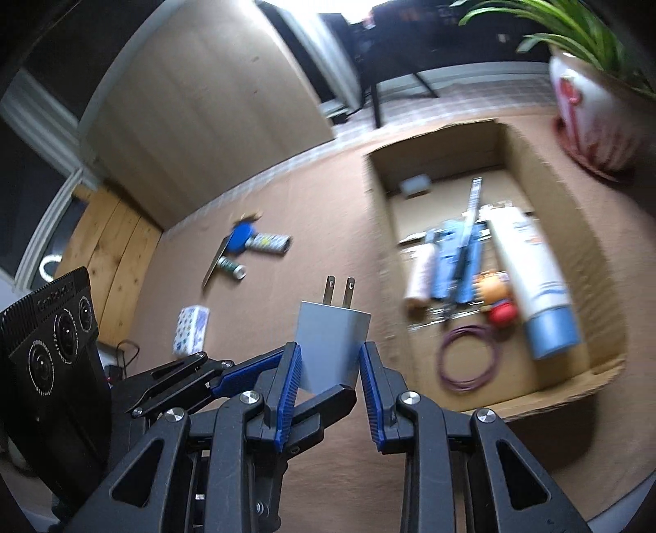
Q1. What's the z-distance of the spot at pixel (426,92) from the camera? A rough figure will do.
A1. approx. 0.37 m

Q2. What's the z-distance of the spot at pixel (281,370) from the camera? A rough figure will do.
A2. approx. 0.10 m

Q3. What's the z-distance of the spot at pixel (136,163) from the camera? A rough figure will do.
A3. approx. 0.44 m

Q4. What's the z-distance of the spot at pixel (317,214) from the camera? A rough figure will do.
A4. approx. 0.34 m

Q5. What's the z-distance of the spot at pixel (308,445) from the camera? A rough figure will do.
A5. approx. 0.09 m

Q6. What's the z-distance of the spot at pixel (424,363) from the camera? A rough figure will do.
A6. approx. 0.19 m

Q7. What's the camera's distance to the spot at pixel (419,226)? A rough figure will do.
A7. approx. 0.25 m

Q8. How long would a straight line from the spot at pixel (426,92) to the spot at pixel (419,226) be? A rough figure will do.
A8. approx. 0.36 m

